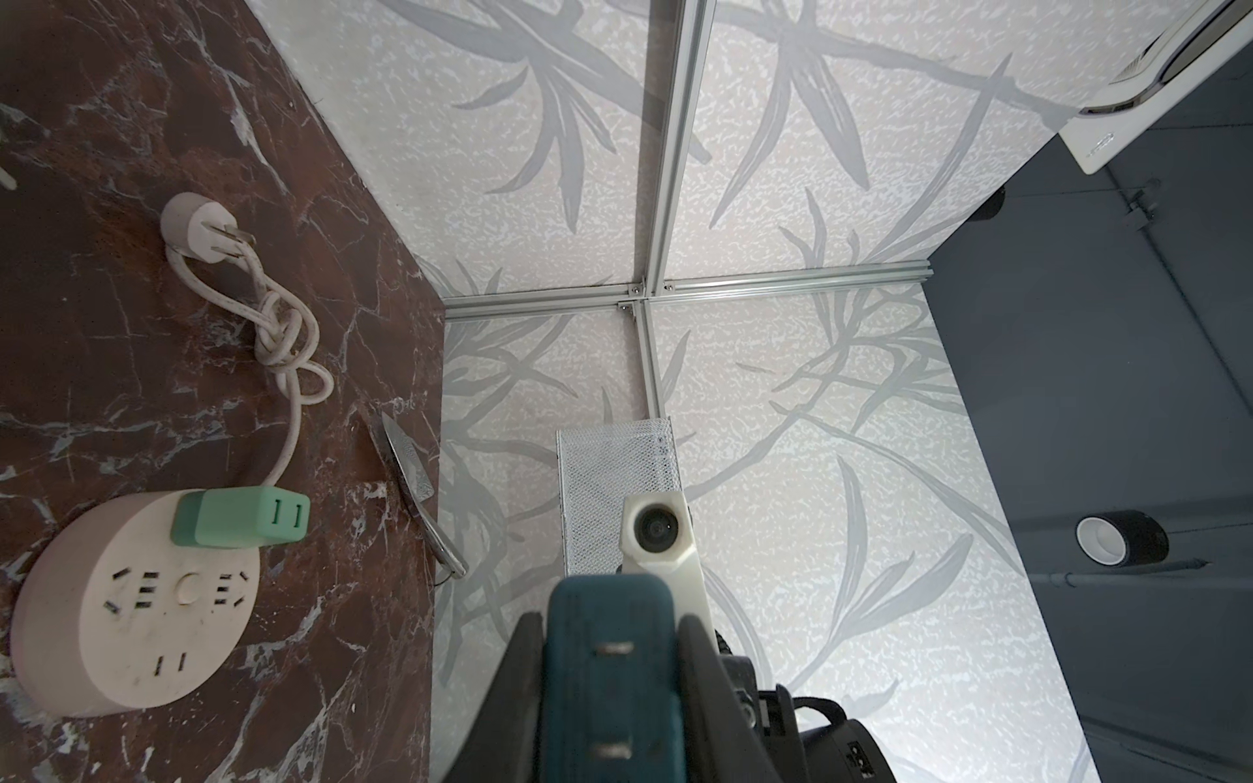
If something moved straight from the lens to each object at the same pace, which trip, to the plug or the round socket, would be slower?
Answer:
the round socket
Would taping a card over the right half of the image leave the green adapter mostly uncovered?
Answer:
yes
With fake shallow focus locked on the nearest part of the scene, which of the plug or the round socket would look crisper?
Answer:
the plug
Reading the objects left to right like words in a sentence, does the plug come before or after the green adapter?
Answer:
after
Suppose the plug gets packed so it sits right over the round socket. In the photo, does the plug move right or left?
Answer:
left
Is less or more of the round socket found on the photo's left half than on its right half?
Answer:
more
